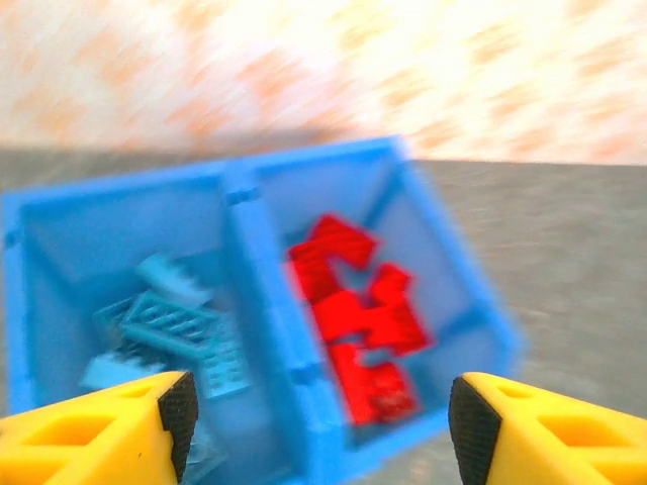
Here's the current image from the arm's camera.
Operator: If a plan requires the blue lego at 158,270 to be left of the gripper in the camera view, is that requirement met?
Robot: yes
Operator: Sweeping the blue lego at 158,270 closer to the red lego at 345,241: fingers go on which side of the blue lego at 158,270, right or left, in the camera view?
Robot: left
